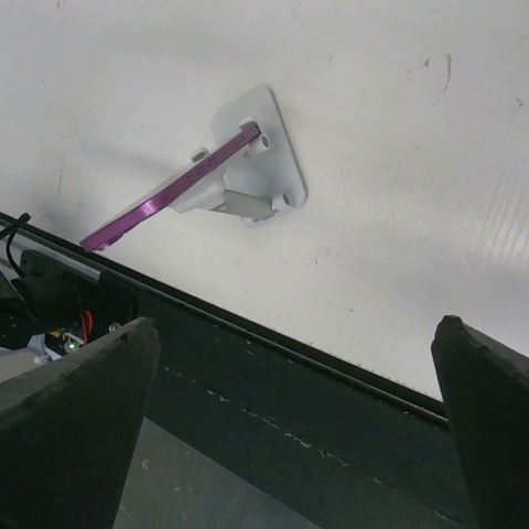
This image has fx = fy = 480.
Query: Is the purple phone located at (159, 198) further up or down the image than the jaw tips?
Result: Up
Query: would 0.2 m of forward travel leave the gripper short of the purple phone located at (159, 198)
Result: No
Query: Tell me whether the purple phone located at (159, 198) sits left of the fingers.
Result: Yes
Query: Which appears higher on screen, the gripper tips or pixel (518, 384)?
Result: The gripper tips
